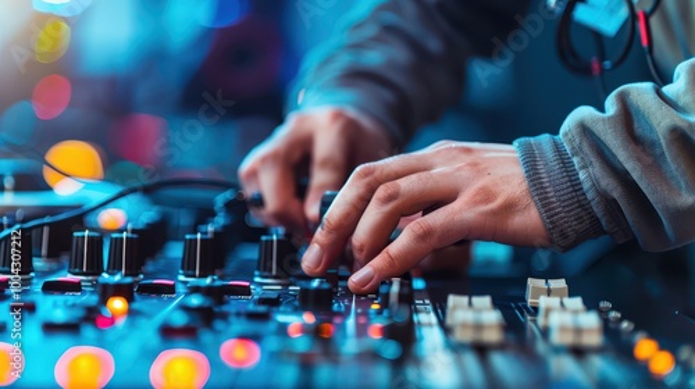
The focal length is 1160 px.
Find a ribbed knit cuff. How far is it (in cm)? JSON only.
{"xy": [558, 191], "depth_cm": 81.0}
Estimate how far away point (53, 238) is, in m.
0.962
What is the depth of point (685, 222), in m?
0.780
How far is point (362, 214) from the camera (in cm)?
87.1
